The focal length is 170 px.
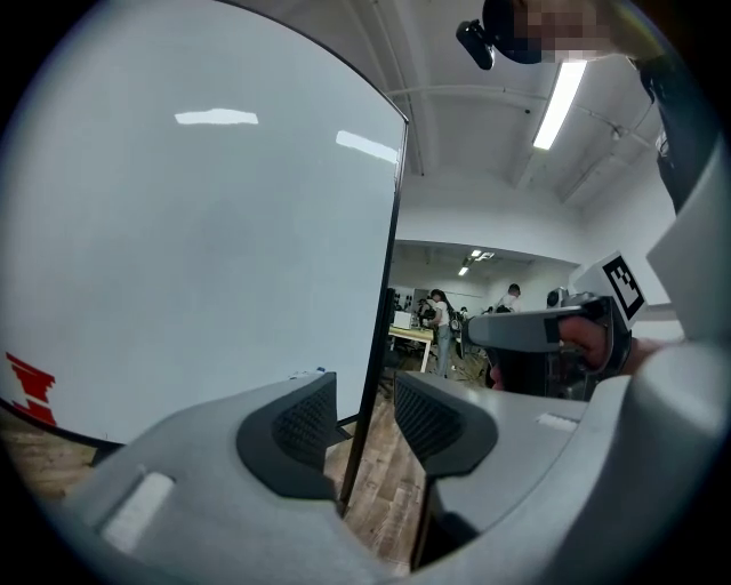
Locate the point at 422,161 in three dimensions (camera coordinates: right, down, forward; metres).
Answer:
(0.912, -2.011, 2.267)

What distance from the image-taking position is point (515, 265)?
3.090 meters

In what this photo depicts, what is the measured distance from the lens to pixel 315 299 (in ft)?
0.921

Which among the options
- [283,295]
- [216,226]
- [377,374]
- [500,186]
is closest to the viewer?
[216,226]

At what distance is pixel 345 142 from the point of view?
0.945 ft

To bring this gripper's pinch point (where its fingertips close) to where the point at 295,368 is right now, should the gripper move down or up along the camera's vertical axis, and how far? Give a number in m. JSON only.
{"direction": "down", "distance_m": 0.077}

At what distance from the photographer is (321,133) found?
0.250 meters

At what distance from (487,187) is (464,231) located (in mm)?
869

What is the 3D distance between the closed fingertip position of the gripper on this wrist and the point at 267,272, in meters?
0.199

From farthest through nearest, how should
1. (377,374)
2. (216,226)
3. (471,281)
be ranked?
(471,281), (377,374), (216,226)

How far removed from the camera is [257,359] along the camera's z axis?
218 millimetres

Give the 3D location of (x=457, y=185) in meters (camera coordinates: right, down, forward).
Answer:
(1.491, -1.660, 2.309)

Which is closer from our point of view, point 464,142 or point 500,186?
point 464,142

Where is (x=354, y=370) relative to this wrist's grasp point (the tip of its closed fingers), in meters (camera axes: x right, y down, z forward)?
(-0.028, 0.121, 0.241)

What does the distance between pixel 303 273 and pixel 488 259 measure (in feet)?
14.238

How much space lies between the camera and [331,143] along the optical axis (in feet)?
0.879

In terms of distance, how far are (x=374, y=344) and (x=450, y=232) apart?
2529mm

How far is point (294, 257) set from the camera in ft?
0.819

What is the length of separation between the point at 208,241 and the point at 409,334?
2344 mm

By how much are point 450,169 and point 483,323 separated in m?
3.300

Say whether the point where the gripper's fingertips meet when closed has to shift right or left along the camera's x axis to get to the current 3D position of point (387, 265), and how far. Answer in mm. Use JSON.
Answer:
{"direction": "right", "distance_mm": 48}

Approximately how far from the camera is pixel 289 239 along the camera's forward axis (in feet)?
0.793

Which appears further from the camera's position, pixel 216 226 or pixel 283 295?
pixel 283 295

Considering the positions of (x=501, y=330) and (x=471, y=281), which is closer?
(x=501, y=330)

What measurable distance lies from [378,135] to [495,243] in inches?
100.14

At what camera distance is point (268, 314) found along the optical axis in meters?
0.229

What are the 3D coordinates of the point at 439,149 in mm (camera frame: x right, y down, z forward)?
(1123, -2099, 2030)
